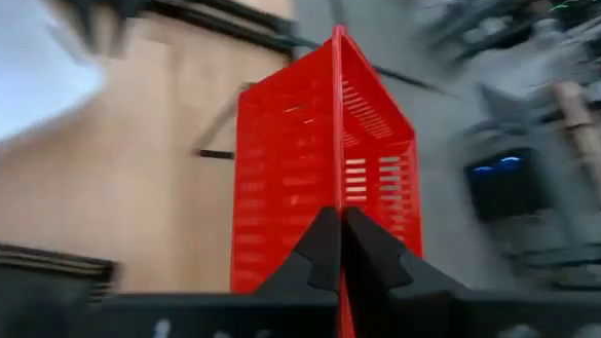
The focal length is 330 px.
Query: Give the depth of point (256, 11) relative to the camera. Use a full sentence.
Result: The camera is separated from point (256, 11) by 2.2 ft.
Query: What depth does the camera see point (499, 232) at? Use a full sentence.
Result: Point (499, 232) has a depth from the camera of 8.1 ft.
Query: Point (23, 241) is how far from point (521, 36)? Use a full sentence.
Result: The estimated distance from point (23, 241) to point (521, 36) is 12.1 ft.
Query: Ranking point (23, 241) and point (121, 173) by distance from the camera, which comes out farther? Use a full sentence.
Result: Of point (23, 241) and point (121, 173), the one farther from the camera is point (121, 173).
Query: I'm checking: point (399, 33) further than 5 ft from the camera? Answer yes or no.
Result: Yes
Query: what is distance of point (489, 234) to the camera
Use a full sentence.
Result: From the viewpoint of this photo, point (489, 234) is 7.8 ft away.
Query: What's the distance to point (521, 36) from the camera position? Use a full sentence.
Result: From the lens, point (521, 36) is about 9.7 ft away.
